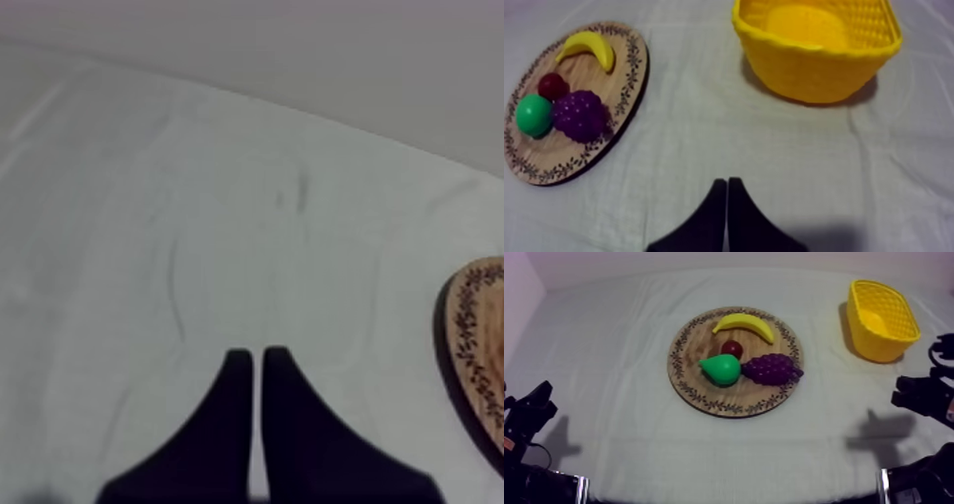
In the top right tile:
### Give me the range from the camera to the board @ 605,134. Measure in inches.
11.4 inches

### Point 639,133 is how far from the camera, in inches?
11.8 inches

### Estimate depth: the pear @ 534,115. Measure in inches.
11.1 inches

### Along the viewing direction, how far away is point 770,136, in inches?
11.4 inches

